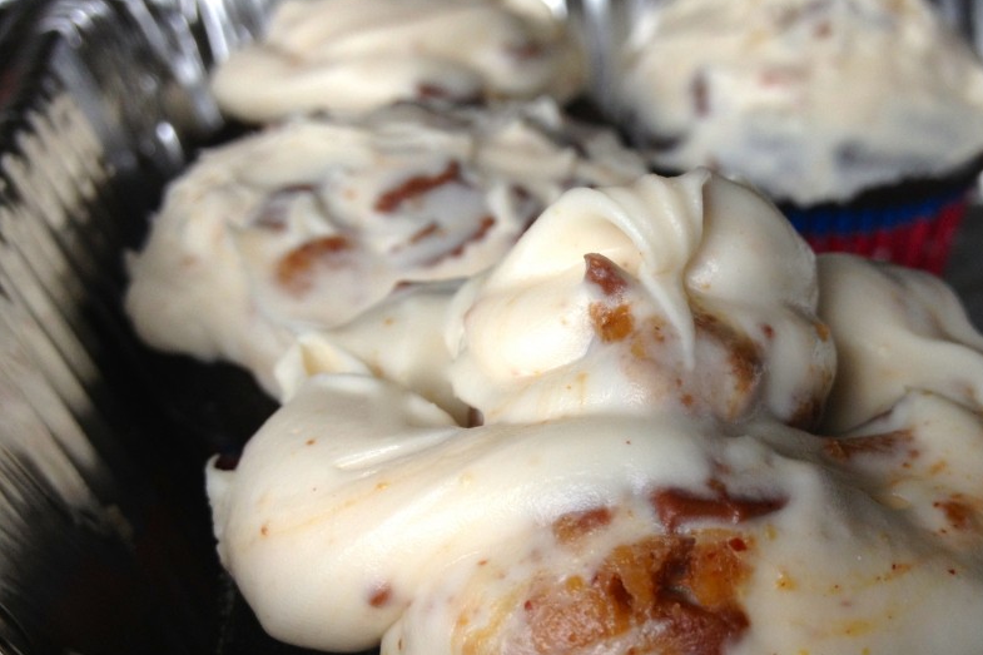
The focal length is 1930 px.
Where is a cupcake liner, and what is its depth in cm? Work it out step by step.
Location: (887, 227)
Opposite edges: (794, 227), (959, 224)
Span in the image = sqrt((959 - 794)**2 + (227 - 224)**2) = 165 px
True span ~ 2.5 cm
Depth = focal length * true span / span in the image = 1930 * 2.5 / 165 = 29.2 cm
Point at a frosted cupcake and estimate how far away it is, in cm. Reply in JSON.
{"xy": [651, 555], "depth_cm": 15.7}
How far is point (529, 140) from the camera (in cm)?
24.5
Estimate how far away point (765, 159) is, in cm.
28.3
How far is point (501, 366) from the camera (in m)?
0.17
